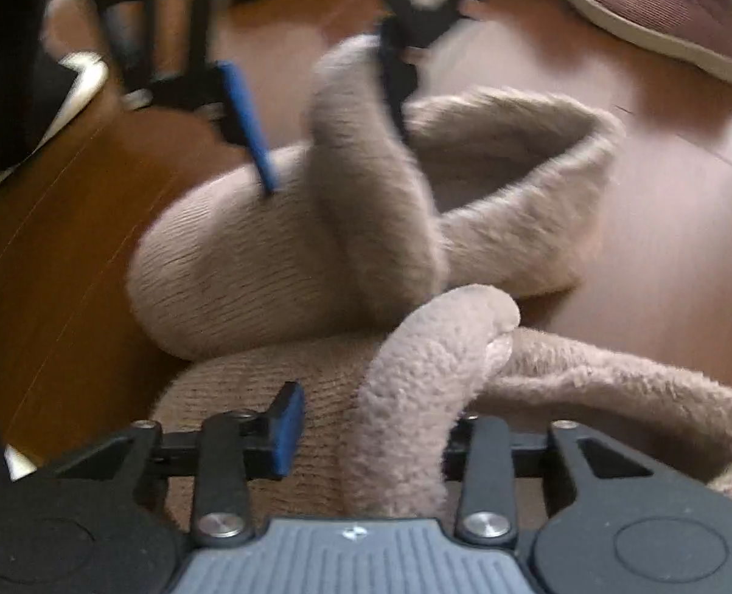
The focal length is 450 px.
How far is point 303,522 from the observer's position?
0.061m

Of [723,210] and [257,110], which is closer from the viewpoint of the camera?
[723,210]

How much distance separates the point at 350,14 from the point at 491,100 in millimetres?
244

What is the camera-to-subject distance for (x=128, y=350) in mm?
271

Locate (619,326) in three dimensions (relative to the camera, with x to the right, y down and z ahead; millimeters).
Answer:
(149, 18, 238)

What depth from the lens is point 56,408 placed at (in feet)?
0.849

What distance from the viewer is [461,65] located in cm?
34.4

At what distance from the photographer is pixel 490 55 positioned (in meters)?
0.349

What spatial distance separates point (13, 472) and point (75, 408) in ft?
0.232

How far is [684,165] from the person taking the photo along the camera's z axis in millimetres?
281

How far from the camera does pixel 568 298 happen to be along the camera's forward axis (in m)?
0.250

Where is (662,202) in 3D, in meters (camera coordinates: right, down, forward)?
(0.211, -0.066, 0.269)

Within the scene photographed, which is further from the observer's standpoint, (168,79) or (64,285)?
(64,285)

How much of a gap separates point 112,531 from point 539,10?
51.0 centimetres

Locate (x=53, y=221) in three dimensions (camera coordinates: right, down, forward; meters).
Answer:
(-0.278, -0.067, 0.335)

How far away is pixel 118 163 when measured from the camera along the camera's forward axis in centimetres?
35.1

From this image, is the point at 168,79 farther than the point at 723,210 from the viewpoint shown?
No

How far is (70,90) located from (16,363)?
317 mm

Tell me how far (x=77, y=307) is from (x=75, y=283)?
0.023m

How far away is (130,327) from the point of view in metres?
0.279

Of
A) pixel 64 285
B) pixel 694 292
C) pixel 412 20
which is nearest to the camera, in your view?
pixel 412 20

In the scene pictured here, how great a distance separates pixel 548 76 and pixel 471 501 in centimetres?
37.0

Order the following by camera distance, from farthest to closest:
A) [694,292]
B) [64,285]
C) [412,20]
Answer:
[64,285], [694,292], [412,20]
